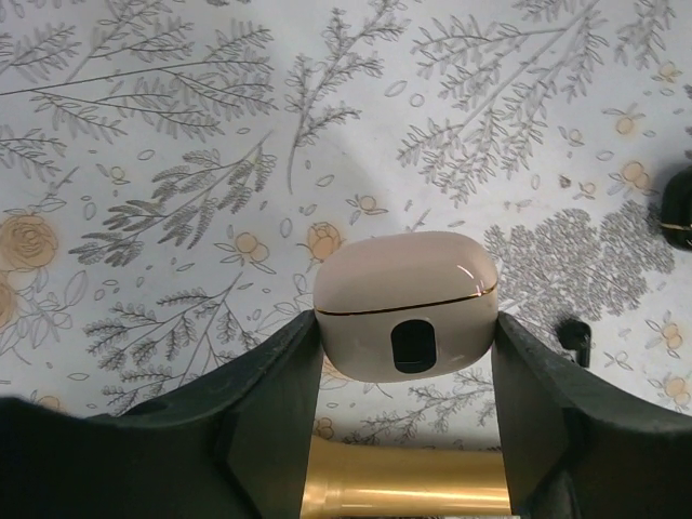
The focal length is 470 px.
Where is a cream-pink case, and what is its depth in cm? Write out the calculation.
Position in the image: (406, 285)
Edge pixels: (317, 318), (496, 294)
Apparent span = √((496 − 317)² + (318 − 294)²) = 181 px
True span ≈ 5.0 cm
Distance = focal length × true span / apparent span = 470 × 5.0 / 181 = 13.0 cm
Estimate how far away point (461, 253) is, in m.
0.126
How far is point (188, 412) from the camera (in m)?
0.069
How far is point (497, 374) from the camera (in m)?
0.129
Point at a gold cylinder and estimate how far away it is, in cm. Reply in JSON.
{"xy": [368, 481], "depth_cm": 23.3}
